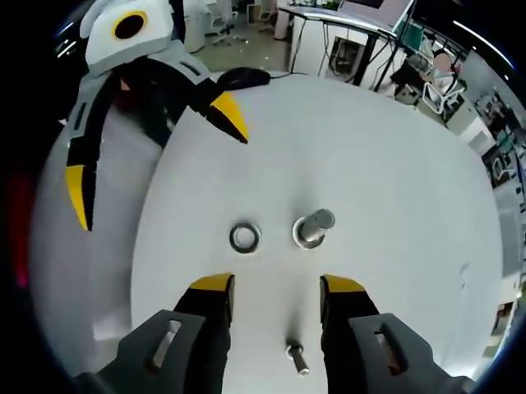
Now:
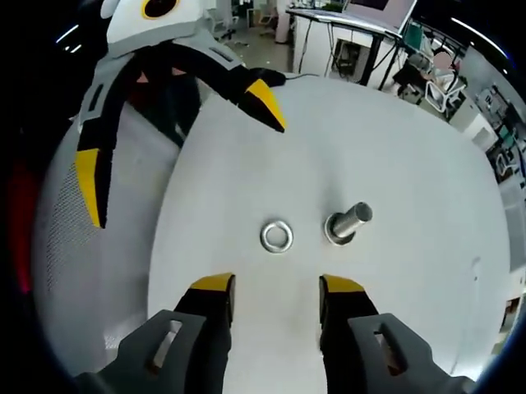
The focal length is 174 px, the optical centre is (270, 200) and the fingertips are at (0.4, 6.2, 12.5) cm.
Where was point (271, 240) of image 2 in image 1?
[240, 242]
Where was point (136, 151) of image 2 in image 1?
[121, 153]
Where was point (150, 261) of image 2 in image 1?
[133, 258]
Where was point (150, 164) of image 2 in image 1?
[134, 165]
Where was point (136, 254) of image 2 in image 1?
[120, 251]
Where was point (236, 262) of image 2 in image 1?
[207, 262]
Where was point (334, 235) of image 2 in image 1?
[302, 239]
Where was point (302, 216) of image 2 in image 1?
[271, 219]
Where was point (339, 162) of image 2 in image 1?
[314, 165]
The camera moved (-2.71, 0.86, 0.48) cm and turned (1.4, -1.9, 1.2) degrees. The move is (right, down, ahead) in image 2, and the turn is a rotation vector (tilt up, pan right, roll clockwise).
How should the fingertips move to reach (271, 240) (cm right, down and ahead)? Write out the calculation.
Same point in image 1: (240, 242)
Lens distortion: small
Without the rotation = (240, 242) rotated by (-1.4, 1.9, -1.2) degrees = (247, 247)
Parallax in x = 247 - 271 = -24 px
Pixels from centre = 247 - 270 = -23 px
Depth = (focal length * move right - pixels from centre * move ahead) / parallax = (174 * (-2.71) - (-23) * 0.48) / (-24) = (-471.54 - (-11.04)) / (-24) = -460.5 / (-24) = 19.2 cm
Right of the camera ≈ 0.2 cm
Down from the camera ≈ 4.6 cm
From the fingertips = (right, down, depth) - fingertips = (0.2, 4.6, 19.2) - (0.4, 6.2, 12.5) = (-0.2, -1.6, 6.7) cm
Between the fingers? no
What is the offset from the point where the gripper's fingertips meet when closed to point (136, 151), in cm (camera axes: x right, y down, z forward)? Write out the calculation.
Same point in image 1: (121, 153)
Lens distortion: too large to triangulate
Depth ≈ 17.7 cm
Right of the camera ≈ -18.2 cm
Down from the camera ≈ -6.6 cm
From the fingertips = (right, down, depth) - fingertips = (-18.2, -6.6, 17.7) - (0.4, 6.2, 12.5) = (-18.6, -12.8, 5.2) cm
Between the fingers? no
